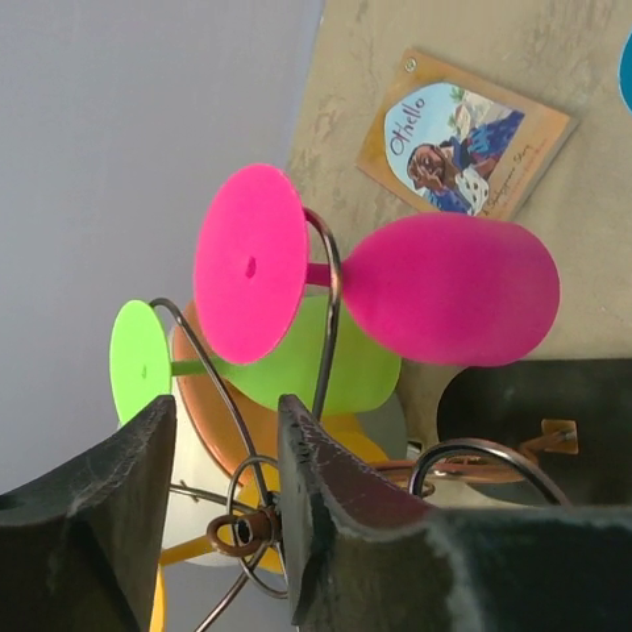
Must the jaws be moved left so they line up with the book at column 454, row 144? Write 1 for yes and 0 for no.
0
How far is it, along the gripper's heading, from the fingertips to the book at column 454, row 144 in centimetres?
37 cm
